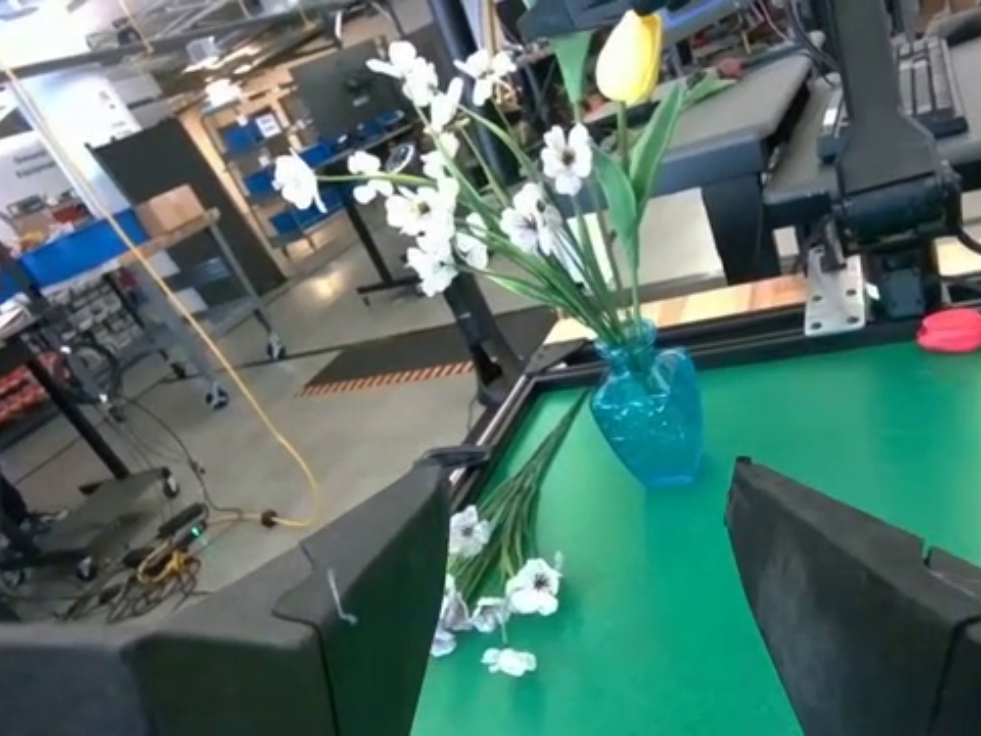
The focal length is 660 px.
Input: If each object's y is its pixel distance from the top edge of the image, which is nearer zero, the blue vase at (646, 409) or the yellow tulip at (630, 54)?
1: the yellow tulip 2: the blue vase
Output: 1
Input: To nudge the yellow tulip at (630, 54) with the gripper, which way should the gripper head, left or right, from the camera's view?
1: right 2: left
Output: 1
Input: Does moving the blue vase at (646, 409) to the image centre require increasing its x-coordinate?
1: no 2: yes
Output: 1
